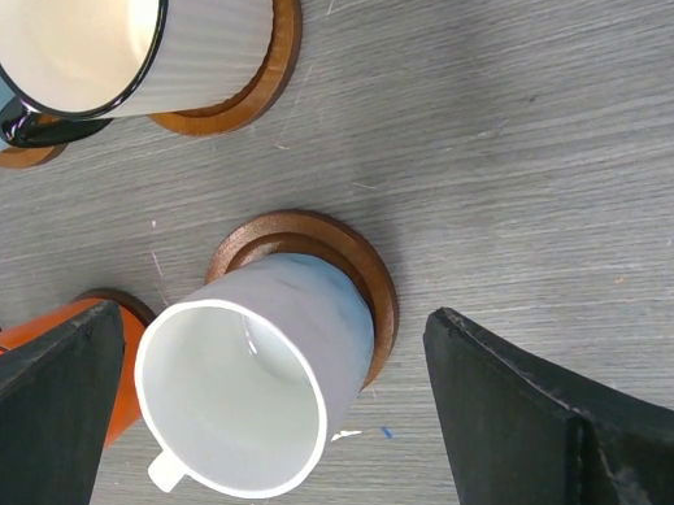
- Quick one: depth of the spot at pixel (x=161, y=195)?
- 32.0 cm
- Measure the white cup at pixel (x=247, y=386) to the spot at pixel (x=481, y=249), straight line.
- 13.6 cm
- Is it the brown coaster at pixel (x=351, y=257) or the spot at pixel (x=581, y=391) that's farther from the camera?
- The brown coaster at pixel (x=351, y=257)
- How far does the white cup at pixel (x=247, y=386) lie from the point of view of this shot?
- 29.2 cm
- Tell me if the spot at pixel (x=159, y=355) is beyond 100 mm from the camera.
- Yes
